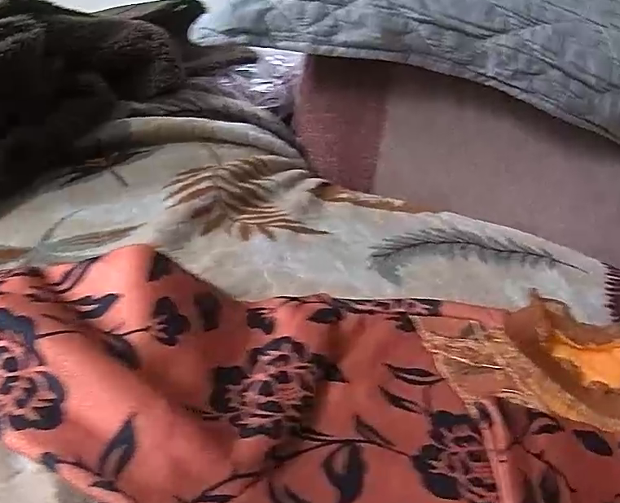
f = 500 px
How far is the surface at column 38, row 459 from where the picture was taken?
16.1 cm

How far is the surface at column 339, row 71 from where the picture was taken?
55.3 cm

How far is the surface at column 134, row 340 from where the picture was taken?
23.1 cm

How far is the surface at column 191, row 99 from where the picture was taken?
54.7 cm

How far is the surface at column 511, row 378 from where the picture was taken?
28.4 cm

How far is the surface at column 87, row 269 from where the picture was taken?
26.7 cm

